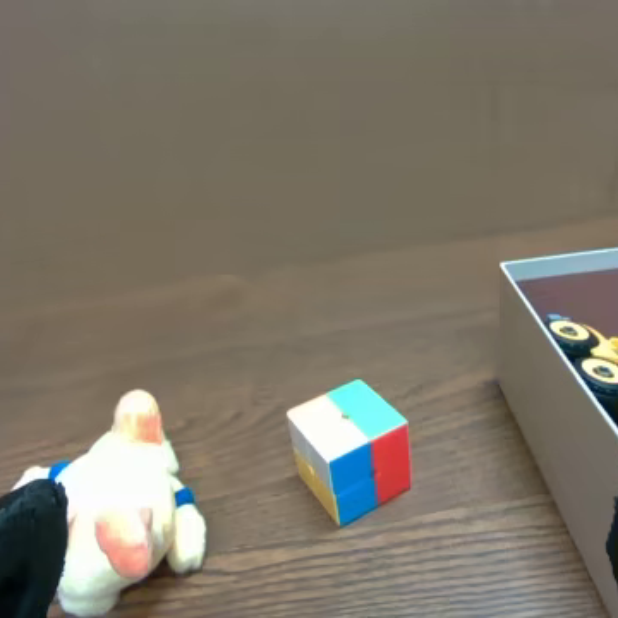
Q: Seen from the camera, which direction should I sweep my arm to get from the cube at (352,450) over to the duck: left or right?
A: left
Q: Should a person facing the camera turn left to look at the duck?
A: no
